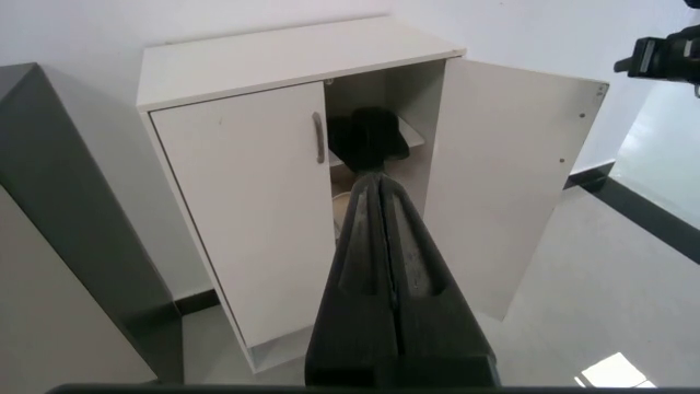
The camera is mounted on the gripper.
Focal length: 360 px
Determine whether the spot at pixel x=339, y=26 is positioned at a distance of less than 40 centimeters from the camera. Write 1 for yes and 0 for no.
0

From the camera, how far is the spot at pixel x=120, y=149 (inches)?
~33 inches

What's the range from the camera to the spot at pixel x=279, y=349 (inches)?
~44 inches

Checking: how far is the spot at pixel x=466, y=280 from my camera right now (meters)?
~0.97 meters

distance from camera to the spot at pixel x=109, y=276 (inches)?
~30 inches

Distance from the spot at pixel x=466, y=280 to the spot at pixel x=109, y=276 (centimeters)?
~84 centimeters

